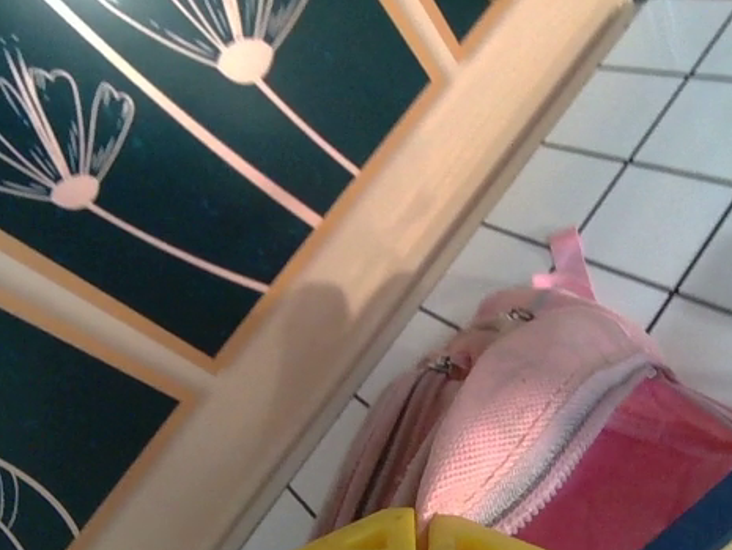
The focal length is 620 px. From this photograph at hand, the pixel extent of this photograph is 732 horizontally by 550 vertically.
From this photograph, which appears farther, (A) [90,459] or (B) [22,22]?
(A) [90,459]

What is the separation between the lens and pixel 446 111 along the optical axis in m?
0.58

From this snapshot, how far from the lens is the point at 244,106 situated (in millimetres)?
471

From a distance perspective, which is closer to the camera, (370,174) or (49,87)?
(49,87)

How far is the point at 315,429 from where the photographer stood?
1.859 ft

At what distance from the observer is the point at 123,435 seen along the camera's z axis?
49.3cm

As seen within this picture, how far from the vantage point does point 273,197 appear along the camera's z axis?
50.5cm

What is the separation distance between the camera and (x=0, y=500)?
0.45 m

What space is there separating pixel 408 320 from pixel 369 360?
0.169 ft

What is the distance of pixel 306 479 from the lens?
540 millimetres

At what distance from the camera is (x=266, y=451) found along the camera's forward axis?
574 millimetres

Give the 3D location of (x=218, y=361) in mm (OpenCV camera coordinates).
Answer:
(-122, 72, 521)

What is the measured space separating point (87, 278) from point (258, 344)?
15.0cm

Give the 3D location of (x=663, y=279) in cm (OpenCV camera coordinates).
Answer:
(22.1, 0.3, 44.9)

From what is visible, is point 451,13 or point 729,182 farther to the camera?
point 451,13

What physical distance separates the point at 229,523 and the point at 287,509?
7.1 cm

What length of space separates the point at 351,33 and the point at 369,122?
70mm

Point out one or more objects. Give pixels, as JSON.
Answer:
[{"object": "pink backpack", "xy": [517, 408]}]
